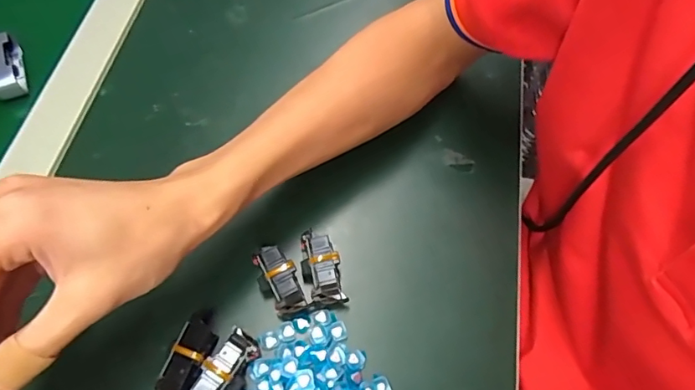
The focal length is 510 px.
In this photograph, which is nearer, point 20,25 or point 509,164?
point 509,164

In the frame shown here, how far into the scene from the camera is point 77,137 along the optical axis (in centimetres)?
39.3

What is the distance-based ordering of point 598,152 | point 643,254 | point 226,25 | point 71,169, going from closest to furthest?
1. point 643,254
2. point 598,152
3. point 71,169
4. point 226,25

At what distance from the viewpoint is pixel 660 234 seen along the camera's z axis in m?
0.245

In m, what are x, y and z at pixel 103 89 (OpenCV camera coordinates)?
(-0.201, -0.086, 0.418)

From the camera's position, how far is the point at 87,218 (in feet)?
0.758

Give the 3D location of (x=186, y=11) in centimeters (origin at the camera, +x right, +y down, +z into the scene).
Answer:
(-14.7, -16.7, 46.4)

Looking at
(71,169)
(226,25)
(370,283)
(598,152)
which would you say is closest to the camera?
(598,152)

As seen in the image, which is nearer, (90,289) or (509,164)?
(90,289)

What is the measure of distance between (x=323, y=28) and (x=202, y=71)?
0.395ft

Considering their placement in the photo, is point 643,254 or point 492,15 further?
point 492,15

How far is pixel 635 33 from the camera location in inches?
10.16

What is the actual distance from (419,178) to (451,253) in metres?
0.066

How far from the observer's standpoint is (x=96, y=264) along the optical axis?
0.764 ft

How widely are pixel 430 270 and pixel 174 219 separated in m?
0.180

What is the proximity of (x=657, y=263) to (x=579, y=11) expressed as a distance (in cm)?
13.6

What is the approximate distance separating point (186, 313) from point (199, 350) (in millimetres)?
32

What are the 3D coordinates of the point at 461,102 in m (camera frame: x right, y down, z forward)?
(0.093, -0.075, 0.416)

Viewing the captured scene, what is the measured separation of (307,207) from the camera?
375 mm

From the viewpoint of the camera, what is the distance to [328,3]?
47.3 centimetres

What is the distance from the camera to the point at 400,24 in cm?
35.2

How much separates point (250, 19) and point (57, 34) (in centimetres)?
22.4

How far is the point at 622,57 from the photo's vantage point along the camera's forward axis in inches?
10.58
